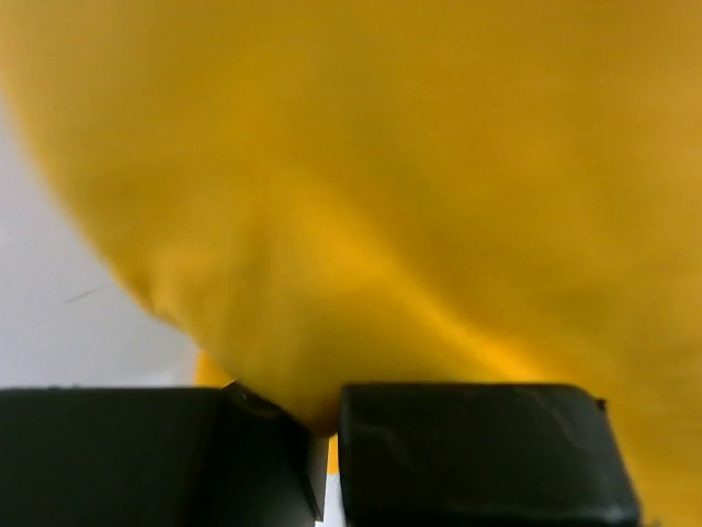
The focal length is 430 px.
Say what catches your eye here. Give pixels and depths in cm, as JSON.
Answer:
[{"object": "pillowcase", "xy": [384, 199], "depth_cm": 11.1}]

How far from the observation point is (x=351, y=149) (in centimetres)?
11.1

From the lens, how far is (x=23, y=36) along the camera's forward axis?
0.10 m

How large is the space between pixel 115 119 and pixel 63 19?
23mm

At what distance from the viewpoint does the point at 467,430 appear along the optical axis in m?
0.03

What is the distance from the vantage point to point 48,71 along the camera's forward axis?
101 mm

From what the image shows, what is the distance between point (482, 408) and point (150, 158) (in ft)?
0.34

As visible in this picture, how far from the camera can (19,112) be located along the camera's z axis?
0.344ft

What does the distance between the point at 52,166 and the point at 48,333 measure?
0.177ft

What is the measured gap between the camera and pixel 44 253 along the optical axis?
0.12m

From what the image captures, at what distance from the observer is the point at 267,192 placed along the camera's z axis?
0.351 ft

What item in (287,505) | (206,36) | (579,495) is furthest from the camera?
(206,36)

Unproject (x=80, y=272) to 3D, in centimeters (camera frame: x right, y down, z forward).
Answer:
(-8.1, 0.1, 12.5)

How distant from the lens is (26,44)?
0.323 feet

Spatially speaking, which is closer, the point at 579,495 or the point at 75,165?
the point at 579,495

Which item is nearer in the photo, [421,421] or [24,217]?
[421,421]

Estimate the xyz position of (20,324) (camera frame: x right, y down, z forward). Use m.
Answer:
(-0.100, 0.016, 0.127)
